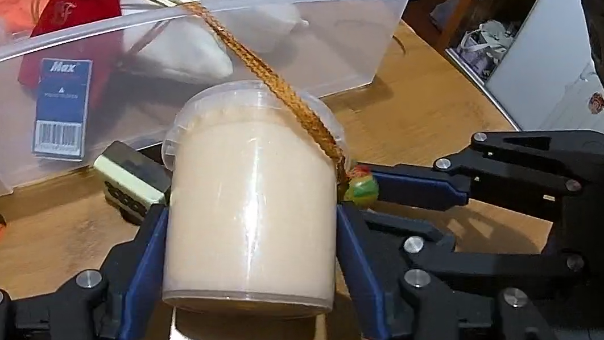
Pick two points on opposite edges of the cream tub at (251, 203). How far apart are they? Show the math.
True span: about 5.1 cm
Opposite edges: (170, 196), (337, 200)
Span in pixels = sqrt((337 - 170)^2 + (200 - 196)^2) = 167 px
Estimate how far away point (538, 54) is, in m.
0.973
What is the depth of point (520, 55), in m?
1.053
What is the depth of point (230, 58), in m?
0.151
